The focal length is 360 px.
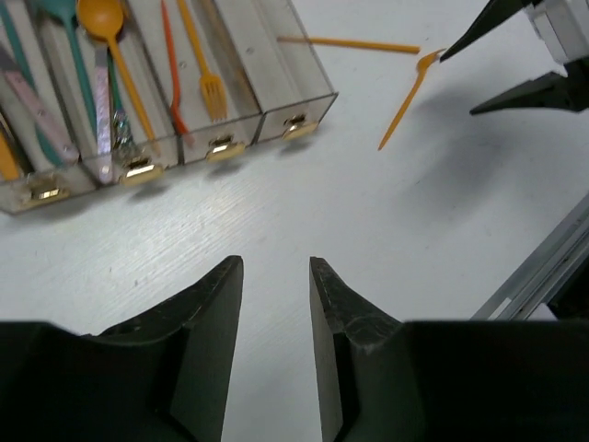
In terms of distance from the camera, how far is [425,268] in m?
0.403

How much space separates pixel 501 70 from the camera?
50.1cm

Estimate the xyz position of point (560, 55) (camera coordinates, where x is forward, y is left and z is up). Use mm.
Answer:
(236, -181, 111)

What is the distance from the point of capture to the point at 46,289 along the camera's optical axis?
0.312m

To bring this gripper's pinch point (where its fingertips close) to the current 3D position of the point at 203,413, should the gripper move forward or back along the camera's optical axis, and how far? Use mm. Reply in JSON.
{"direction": "back", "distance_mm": 60}

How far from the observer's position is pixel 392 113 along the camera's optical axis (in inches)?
17.36

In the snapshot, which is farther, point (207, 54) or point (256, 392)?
point (207, 54)

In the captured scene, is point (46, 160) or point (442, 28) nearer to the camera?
point (46, 160)

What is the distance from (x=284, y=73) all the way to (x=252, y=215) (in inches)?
6.94

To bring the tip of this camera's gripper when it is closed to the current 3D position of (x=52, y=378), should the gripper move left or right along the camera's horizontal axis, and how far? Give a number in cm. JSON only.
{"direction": "left", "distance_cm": 2.0}

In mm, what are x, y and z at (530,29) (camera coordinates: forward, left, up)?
(533, -362, 291)

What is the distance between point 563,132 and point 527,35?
6.15 inches

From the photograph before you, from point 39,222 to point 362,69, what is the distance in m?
0.390

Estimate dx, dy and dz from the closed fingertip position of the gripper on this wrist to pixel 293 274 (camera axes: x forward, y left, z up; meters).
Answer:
(0.217, -0.011, -0.034)

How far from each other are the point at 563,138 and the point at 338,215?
0.364 m

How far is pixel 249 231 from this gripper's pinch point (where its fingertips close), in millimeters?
220

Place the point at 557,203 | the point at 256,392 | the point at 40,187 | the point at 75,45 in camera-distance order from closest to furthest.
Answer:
the point at 40,187, the point at 256,392, the point at 75,45, the point at 557,203

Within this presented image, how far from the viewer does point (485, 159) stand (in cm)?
45.7

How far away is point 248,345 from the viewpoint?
34.1cm

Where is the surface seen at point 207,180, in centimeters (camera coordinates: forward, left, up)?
(36.8, 8.2, 4.4)

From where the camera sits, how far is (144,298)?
329 mm

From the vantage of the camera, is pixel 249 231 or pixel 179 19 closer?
pixel 249 231

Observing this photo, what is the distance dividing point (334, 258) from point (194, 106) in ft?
0.716

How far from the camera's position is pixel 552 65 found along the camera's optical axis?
526mm

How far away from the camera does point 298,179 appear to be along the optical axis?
392 millimetres

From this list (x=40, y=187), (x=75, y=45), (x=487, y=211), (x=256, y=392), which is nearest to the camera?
(x=40, y=187)
